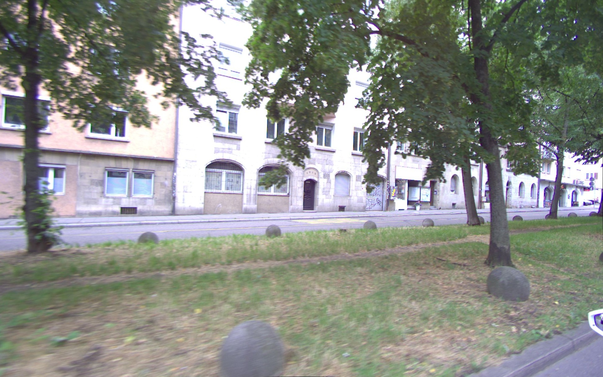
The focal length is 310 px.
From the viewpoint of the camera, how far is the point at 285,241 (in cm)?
794

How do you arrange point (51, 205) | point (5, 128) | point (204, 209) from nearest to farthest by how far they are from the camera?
point (51, 205)
point (5, 128)
point (204, 209)

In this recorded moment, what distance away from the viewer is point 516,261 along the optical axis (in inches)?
237

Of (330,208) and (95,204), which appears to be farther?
(330,208)

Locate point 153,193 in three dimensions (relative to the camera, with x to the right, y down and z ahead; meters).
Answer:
(-7.91, 0.11, 16.24)

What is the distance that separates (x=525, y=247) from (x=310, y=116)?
19.8 feet

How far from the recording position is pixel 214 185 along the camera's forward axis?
18.3 meters

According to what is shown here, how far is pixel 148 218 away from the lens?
14.0m

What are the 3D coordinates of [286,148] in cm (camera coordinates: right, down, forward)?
(-39, -94, 708)

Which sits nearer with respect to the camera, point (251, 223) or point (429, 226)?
point (429, 226)

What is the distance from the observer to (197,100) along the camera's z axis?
14.7 feet

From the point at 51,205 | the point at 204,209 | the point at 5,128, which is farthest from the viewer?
the point at 204,209

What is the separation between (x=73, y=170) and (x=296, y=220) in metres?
10.7

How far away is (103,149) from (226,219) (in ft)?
22.4

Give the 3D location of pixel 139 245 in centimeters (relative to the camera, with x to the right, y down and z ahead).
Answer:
(-372, 119, 702)

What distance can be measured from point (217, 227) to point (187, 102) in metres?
7.77

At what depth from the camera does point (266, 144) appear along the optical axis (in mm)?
19479

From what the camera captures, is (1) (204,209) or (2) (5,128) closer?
(2) (5,128)

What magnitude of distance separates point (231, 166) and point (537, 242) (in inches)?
606

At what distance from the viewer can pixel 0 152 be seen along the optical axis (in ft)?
43.5

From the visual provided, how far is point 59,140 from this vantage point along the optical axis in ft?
46.6

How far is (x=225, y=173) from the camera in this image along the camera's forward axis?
18.6 m

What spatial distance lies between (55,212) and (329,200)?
17.2 m
